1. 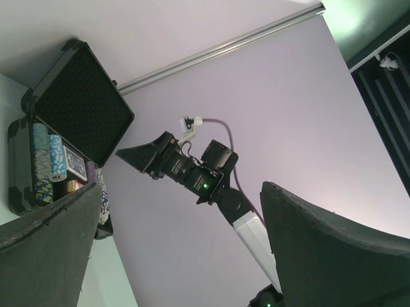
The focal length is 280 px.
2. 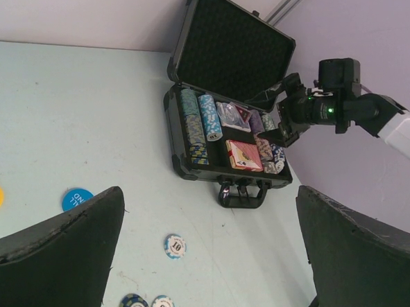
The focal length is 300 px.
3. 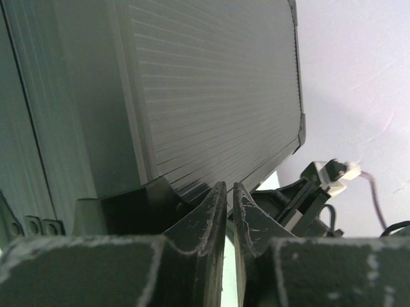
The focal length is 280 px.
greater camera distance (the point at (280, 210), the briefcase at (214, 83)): The point at (280, 210).
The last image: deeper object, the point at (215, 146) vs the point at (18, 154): The point at (215, 146).
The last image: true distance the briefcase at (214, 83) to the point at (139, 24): 6 centimeters.
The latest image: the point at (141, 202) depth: 10 centimeters.
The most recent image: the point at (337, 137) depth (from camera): 53 centimeters.
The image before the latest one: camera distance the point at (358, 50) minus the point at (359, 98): 25 centimeters.
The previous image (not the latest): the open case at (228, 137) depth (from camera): 68 centimeters.
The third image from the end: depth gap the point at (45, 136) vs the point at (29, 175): 7 centimeters.
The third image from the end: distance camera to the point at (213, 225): 90 centimeters.
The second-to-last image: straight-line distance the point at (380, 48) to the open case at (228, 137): 44 centimeters.
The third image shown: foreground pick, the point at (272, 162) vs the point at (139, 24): The point at (139, 24).
